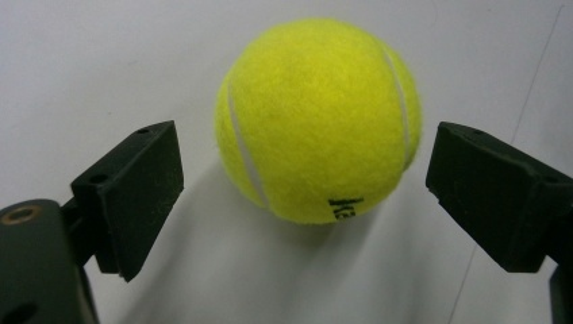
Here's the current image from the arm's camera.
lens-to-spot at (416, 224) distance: 126 mm
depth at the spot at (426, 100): 158 mm
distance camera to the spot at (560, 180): 61 mm
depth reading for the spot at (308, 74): 72 mm
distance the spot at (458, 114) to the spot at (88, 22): 199 mm
